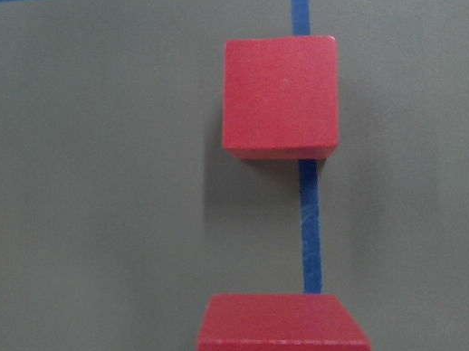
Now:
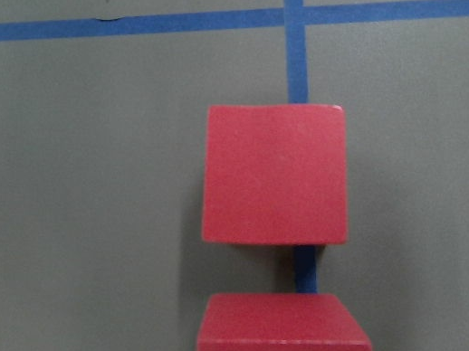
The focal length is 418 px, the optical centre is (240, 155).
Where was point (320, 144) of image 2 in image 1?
[316, 67]
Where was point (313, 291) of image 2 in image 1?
[315, 198]
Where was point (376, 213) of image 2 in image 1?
[368, 133]
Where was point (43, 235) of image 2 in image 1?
[90, 159]
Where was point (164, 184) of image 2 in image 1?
[189, 114]
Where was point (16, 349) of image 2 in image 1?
[75, 250]
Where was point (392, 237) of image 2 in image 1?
[381, 152]
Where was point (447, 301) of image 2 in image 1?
[427, 204]
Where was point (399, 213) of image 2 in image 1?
[388, 132]
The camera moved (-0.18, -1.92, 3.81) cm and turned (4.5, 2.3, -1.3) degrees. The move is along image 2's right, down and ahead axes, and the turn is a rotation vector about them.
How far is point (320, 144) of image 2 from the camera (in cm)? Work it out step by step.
Match in image 1: (316, 67)
Lens distortion: small
Without the rotation = (316, 67) rotated by (-4.5, -2.3, 1.3) degrees = (299, 103)
Parallax in y = 103 - 144 = -41 px
Pixels from centre = 103 - 155 = -52 px
Depth = (focal length · move down - pixels from centre · move ahead) / parallax = (418 · (-1.92) - (-52) · 3.81) / (-41) = (-802.56 - (-198.12)) / (-41) = -604.44 / (-41) = 14.7 cm
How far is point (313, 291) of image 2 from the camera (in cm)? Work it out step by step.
Match in image 1: (315, 198)
Lens distortion: small
Without the rotation = (315, 198) rotated by (-4.5, -2.3, 1.3) degrees = (297, 233)
Parallax in y = 233 - 291 = -58 px
Pixels from centre = 233 - 155 = 78 px
Depth = (focal length · move down - pixels from centre · move ahead) / parallax = (418 · (-1.92) - 78 · 3.81) / (-58) = (-802.56 - 297.18) / (-58) = -1099.74 / (-58) = 19.0 cm
